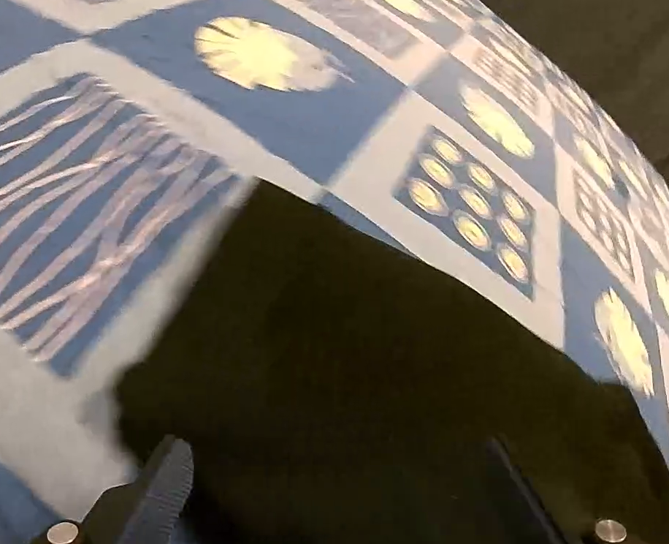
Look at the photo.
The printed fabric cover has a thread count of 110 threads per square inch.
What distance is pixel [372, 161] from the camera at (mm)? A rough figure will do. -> About 347 millimeters
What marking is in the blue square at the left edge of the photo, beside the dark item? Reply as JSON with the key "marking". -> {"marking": "wavy pale lines"}
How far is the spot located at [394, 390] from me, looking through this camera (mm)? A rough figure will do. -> About 200 millimeters
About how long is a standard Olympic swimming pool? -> 50 metres
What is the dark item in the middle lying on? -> The dark item is lying on a patterned fabric cover.
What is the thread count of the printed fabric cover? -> The printed fabric cover has a thread count of 110 threads per square inch.
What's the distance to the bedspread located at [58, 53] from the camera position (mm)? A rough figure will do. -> About 247 millimeters
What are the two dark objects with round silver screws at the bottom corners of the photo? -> Gripper fingers
